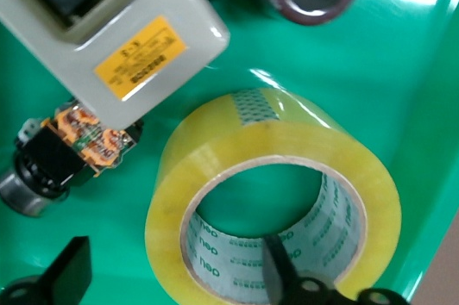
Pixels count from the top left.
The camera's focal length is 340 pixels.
**Question:** From fingertips to the green tray @ column 386, row 68, what's the distance? Give it in centimeters. Leave out the unit.
**Answer:** 13.7

**Question:** Which way should I jog the tool to line it up with the tape @ column 344, row 240, left or right?
**Answer:** right

**Question:** distance from camera to the tape @ column 344, row 240? Give it in centimeters. Leave out the unit.
**Answer:** 15.8

